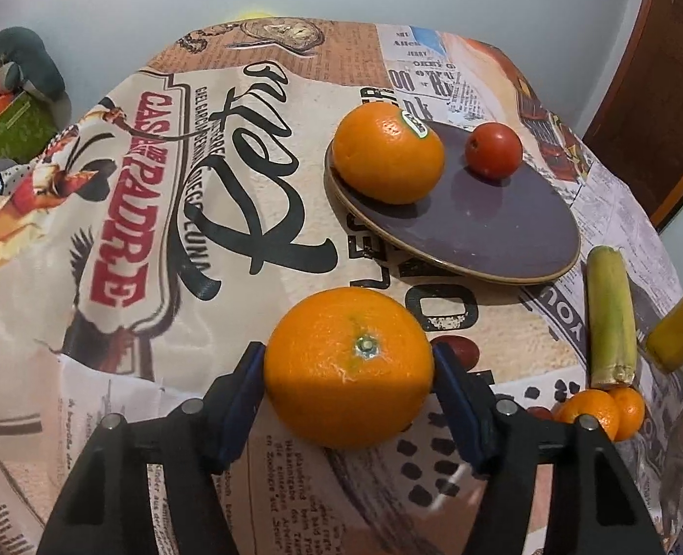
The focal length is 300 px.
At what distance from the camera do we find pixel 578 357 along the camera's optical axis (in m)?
0.134

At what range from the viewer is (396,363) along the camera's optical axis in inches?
3.68

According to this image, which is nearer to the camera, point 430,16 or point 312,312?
point 312,312

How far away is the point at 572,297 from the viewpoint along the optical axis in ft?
0.524

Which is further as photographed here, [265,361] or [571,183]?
[571,183]

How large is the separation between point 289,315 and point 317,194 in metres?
0.103

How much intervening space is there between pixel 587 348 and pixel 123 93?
1.447 ft

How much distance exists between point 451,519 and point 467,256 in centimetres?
13.3

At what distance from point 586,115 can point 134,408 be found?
2.459 meters

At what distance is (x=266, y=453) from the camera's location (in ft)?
0.347

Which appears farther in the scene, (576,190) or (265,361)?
(576,190)

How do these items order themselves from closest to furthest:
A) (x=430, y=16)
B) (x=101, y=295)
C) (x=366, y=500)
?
(x=366, y=500) → (x=101, y=295) → (x=430, y=16)

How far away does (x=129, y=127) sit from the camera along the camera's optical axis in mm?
199

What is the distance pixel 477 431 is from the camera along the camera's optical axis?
67mm

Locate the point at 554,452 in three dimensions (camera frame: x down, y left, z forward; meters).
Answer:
(0.049, -0.057, 0.056)

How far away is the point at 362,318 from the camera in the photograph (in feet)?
0.329

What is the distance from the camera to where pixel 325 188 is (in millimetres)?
189

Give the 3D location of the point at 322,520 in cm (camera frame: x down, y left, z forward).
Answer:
(9.7, 0.9, 9.1)

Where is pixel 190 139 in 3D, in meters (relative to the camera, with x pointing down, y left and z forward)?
(-0.118, 0.132, 0.217)

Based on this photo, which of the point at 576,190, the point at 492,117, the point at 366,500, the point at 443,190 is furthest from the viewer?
the point at 492,117

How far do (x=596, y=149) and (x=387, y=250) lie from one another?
2.241 metres

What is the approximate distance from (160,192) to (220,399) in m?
0.170

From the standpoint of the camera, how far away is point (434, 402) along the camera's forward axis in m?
0.124
